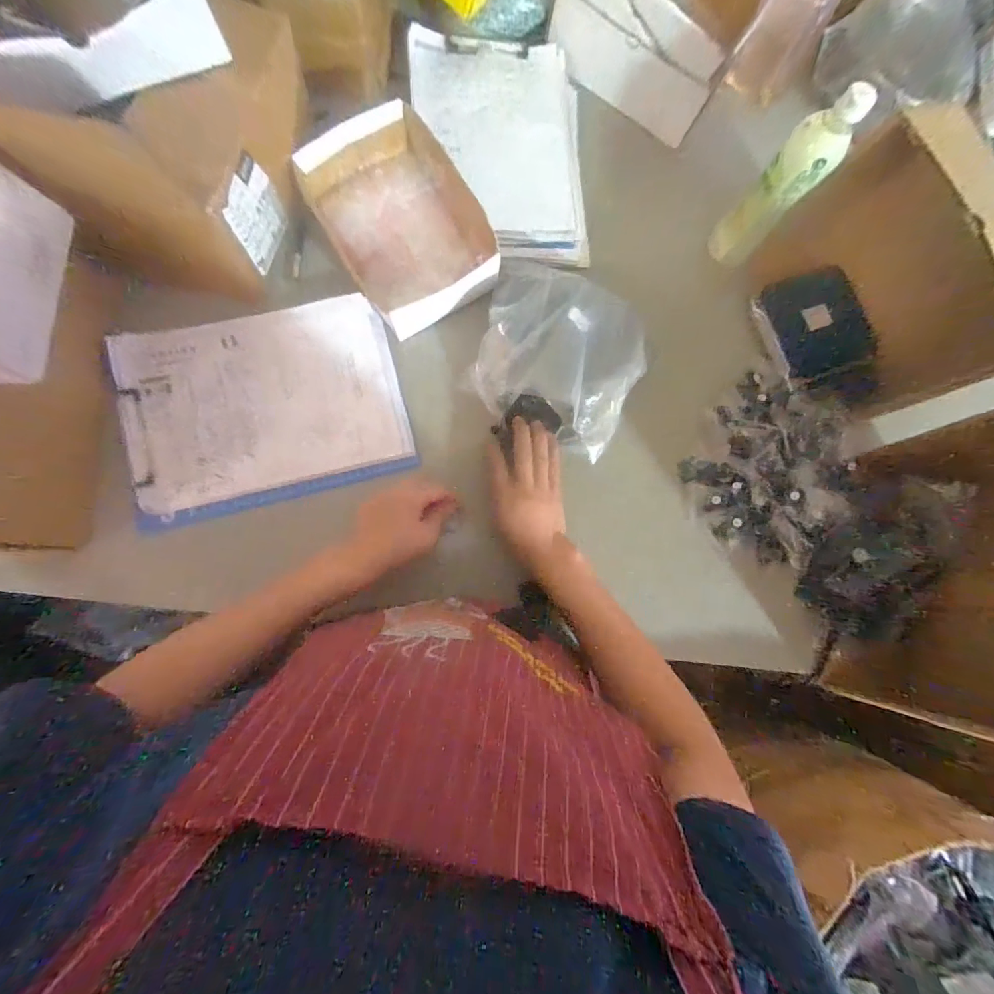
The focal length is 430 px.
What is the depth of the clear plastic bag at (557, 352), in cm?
52.6
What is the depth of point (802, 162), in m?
0.52
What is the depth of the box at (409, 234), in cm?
52.8
